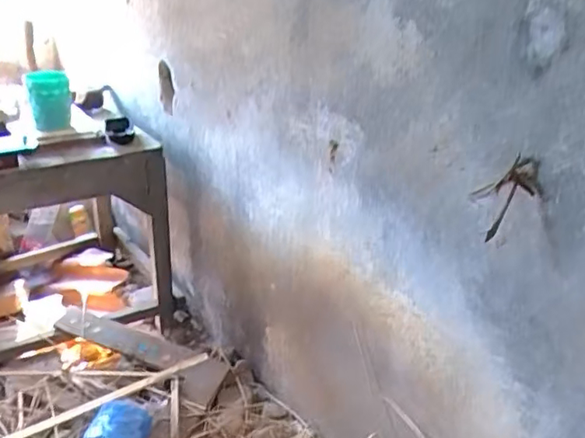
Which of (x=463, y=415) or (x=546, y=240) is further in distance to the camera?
(x=463, y=415)

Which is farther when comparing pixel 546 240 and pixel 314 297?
pixel 314 297

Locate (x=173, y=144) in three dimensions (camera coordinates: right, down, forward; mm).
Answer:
(-264, -166, 1281)

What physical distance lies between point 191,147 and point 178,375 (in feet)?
1.501

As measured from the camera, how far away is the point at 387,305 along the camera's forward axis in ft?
2.668

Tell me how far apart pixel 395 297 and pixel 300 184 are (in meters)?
0.238

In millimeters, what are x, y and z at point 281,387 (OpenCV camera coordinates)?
(-21, 333, 1142)

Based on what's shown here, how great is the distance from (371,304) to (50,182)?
0.657 meters

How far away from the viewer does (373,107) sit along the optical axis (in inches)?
30.61

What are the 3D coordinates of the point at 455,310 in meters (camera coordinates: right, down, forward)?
(0.199, 0.112, 0.709)

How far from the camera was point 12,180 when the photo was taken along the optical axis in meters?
1.073

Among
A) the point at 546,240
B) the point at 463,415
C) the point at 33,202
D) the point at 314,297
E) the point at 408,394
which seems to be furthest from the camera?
the point at 33,202

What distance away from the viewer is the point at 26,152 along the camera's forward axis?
1136mm

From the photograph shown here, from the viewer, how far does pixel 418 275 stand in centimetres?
75.6

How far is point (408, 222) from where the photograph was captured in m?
0.744

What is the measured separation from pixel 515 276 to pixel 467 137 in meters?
0.163

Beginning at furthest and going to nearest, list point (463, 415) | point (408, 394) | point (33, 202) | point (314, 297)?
point (33, 202)
point (314, 297)
point (408, 394)
point (463, 415)

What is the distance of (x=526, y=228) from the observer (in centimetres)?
60.5

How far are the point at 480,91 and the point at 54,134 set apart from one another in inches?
35.77

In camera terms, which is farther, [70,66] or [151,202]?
[70,66]

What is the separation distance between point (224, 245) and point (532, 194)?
743 mm

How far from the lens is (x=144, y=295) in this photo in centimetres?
149.6

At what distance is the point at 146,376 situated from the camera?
3.722 feet
